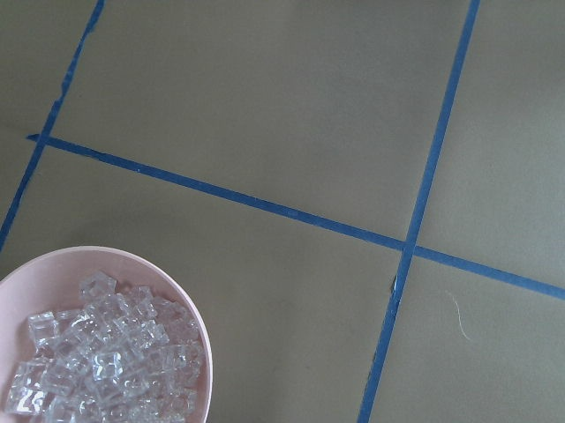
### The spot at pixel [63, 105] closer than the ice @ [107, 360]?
No

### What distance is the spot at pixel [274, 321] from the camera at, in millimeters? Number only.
400

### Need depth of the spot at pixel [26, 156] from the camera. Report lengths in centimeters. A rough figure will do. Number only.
44

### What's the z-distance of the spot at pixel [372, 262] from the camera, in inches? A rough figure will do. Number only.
16

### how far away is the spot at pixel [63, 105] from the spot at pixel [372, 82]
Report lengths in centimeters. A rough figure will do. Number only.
34

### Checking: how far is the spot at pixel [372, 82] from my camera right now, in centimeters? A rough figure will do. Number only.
44

